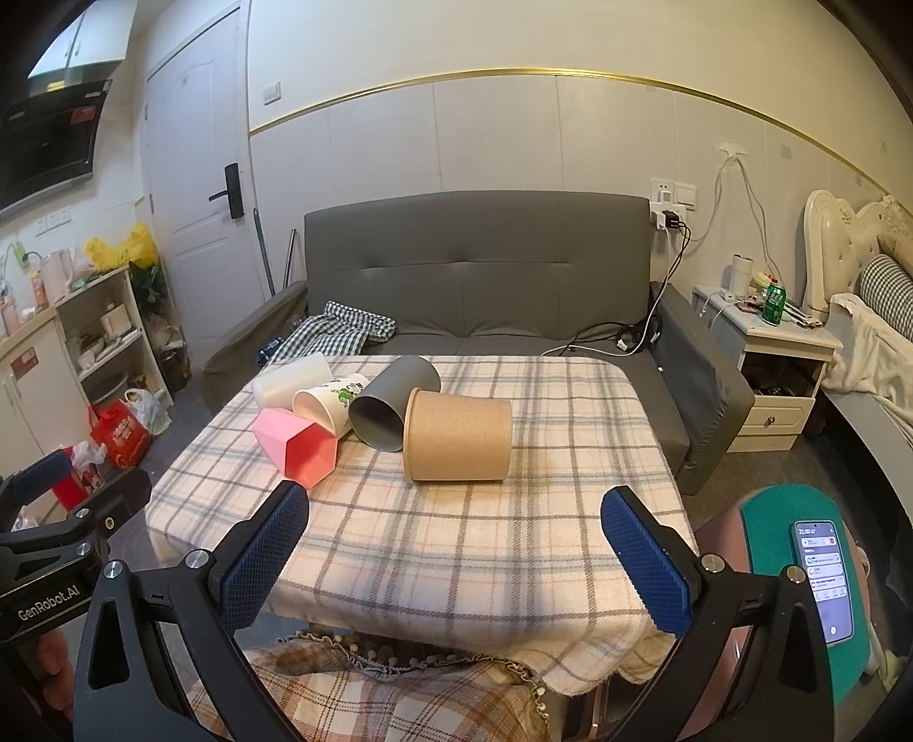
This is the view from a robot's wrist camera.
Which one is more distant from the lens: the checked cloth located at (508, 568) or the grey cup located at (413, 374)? The grey cup.
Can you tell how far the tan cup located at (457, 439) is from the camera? 28.0 cm.
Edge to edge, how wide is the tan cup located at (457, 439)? 8.6 cm.
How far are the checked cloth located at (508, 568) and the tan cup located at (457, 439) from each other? 11.1 cm.
